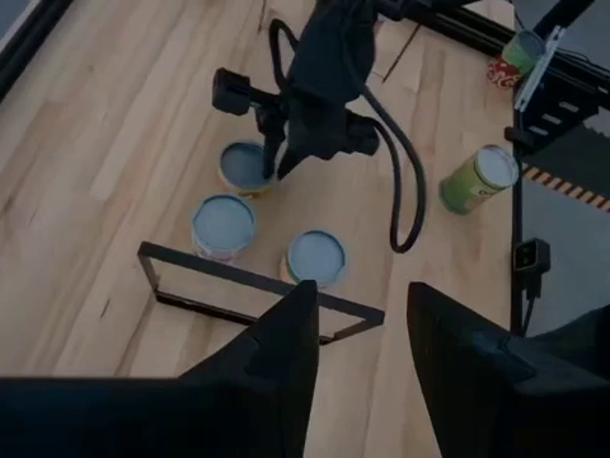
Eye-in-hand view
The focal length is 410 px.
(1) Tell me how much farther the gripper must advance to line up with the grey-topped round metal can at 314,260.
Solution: ~12.2 inches
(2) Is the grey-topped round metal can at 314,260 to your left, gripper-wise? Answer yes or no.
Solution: yes
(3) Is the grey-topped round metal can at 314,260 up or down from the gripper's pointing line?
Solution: down
